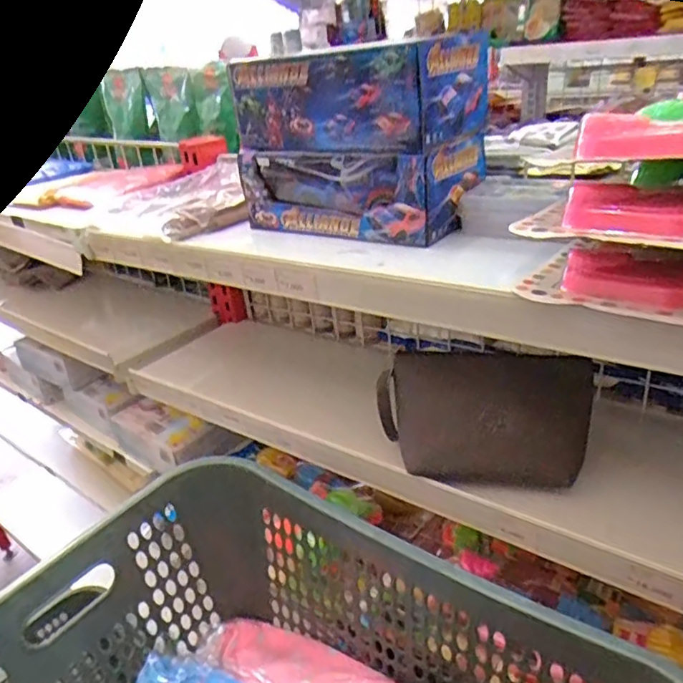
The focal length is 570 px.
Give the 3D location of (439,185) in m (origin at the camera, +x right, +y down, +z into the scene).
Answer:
(0.101, -0.160, 0.589)

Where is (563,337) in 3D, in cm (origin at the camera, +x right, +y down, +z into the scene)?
(16.4, -0.3, 42.4)

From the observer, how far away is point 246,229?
2.503 ft

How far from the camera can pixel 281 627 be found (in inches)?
28.40

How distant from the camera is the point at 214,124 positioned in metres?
1.06

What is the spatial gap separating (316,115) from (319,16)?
178.8 cm

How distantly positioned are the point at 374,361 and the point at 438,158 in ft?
1.14

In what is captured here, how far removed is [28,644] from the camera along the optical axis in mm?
544

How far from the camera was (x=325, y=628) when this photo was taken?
67.8 centimetres

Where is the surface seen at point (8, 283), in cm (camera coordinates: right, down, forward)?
(-74.9, -12.9, 128.4)

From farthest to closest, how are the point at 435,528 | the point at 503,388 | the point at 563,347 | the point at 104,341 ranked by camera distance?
the point at 104,341, the point at 435,528, the point at 503,388, the point at 563,347

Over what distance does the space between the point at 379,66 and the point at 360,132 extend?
6.7 cm

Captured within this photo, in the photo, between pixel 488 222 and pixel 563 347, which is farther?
pixel 488 222

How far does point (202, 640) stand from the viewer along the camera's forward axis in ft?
2.30

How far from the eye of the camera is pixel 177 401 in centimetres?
82.9

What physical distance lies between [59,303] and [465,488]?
1106 millimetres

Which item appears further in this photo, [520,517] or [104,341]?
[104,341]

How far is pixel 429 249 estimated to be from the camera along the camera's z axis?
0.59 meters

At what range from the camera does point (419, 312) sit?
1.630ft

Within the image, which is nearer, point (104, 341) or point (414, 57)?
point (414, 57)

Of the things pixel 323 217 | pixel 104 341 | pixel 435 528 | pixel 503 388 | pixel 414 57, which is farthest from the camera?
pixel 104 341

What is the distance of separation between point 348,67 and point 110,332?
1021 mm

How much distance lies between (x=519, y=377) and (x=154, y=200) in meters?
0.58
